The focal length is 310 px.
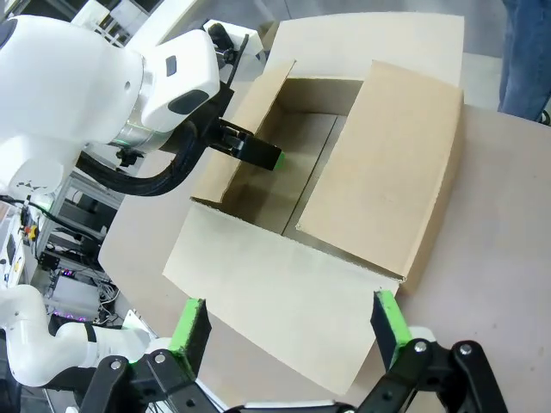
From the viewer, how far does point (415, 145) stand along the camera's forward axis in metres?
0.308

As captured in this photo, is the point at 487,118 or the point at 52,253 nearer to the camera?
the point at 487,118

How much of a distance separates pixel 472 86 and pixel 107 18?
4.318m

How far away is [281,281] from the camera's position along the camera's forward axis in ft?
1.161

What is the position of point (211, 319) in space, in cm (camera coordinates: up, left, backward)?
(-18.5, 11.2, -51.0)

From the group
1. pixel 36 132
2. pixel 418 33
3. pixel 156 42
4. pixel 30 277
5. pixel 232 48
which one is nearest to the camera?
pixel 36 132

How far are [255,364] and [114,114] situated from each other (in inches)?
15.51

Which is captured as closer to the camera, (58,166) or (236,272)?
(58,166)

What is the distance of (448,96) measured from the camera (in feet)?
1.018

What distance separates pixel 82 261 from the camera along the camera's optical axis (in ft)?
6.217

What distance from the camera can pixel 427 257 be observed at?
1.151 ft

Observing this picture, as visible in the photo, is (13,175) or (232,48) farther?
(232,48)

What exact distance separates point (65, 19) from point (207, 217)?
18.195 feet

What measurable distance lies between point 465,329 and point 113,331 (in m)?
0.762

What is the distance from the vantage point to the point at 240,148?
30.5cm

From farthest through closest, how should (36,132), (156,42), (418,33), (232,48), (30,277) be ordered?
(30,277), (156,42), (418,33), (232,48), (36,132)

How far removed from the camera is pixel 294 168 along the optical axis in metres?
0.529

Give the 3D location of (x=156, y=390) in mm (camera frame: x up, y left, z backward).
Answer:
(-66, 44, -96)

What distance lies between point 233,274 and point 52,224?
178.9 cm

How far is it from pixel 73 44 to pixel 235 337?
1.485 ft

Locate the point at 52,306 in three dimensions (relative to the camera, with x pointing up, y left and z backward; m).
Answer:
(-0.670, 1.596, -1.742)

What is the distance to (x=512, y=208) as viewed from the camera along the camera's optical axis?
32.5 cm

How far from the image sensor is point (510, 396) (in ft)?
0.803
